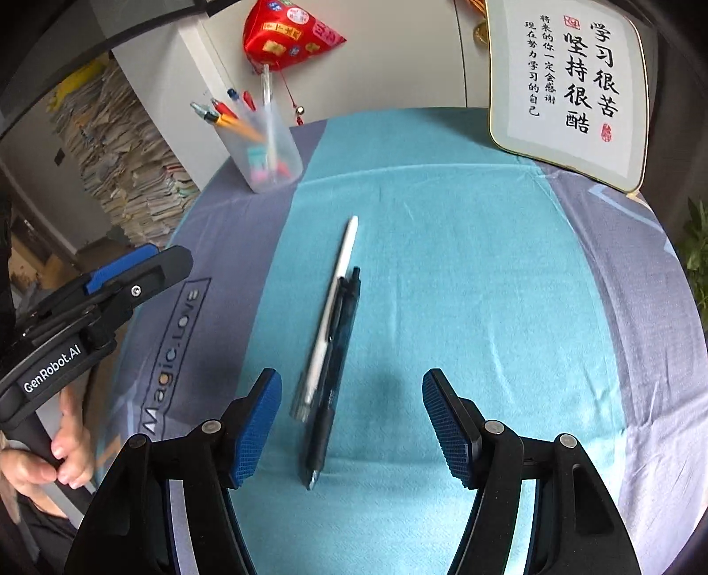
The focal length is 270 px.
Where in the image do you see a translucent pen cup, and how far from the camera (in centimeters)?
(266, 146), 23.3 centimeters

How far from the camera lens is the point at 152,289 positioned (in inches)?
4.17

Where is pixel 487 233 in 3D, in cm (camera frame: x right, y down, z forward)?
(10.0, -5.1, 18.0)

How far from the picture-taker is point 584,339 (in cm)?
12.3

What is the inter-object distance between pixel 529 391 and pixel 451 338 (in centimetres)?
5.7

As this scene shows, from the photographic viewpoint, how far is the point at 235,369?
17.3cm

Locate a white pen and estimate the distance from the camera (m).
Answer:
(318,356), 0.158 m

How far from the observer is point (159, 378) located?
0.602ft

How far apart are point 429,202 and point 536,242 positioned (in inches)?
3.63

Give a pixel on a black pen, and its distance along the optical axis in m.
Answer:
[334, 376], 0.150 m

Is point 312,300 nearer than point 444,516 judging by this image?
No

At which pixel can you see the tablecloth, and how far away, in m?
(487, 266), 0.167 m

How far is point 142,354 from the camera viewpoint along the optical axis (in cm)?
20.2

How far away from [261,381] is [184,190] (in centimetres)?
105.1

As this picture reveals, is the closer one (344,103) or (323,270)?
(323,270)

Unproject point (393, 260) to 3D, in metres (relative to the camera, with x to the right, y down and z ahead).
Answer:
(0.029, -0.029, 0.187)

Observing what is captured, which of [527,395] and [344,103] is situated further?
[344,103]

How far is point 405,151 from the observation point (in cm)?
25.6

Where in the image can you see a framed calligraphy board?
[571,84]

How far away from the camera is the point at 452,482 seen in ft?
0.36

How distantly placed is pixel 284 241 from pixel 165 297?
0.14 metres

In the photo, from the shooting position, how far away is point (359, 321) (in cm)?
16.9
